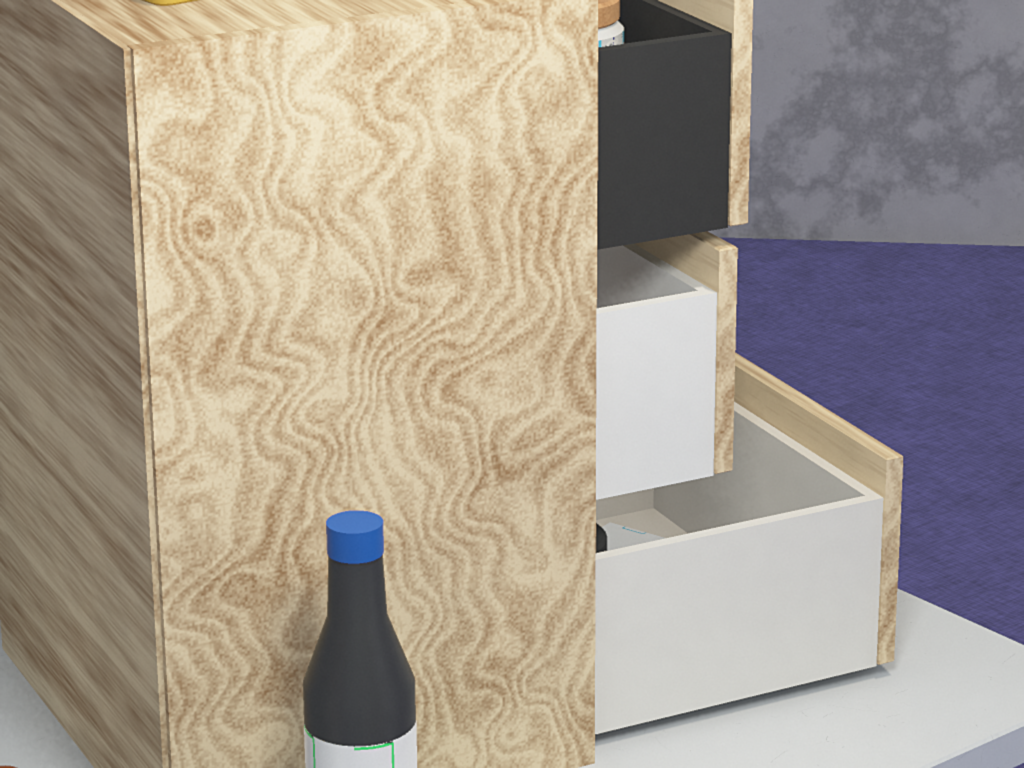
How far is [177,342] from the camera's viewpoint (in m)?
1.589

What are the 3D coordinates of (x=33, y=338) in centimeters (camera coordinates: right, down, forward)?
(-28.1, -2.7, 176.7)

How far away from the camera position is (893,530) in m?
1.870

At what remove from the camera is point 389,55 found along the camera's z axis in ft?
5.218

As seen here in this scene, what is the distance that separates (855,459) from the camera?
1883mm

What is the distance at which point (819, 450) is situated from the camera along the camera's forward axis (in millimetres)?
1922

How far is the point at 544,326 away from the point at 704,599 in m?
0.233

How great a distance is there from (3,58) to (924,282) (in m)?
2.908

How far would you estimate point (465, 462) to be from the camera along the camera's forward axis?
1.695m

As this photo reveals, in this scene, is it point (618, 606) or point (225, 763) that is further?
point (618, 606)

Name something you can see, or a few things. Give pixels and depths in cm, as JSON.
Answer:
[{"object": "bottle", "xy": [358, 660], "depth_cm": 157.6}]

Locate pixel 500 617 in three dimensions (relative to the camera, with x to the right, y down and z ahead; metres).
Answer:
(-0.007, 0.135, 1.740)

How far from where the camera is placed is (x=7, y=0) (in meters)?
1.699

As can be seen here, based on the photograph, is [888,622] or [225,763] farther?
[888,622]

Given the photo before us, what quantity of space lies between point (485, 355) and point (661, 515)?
1.536ft

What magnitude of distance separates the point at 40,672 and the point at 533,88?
0.518 m

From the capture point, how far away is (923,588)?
3.493m

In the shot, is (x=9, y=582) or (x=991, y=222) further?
(x=991, y=222)
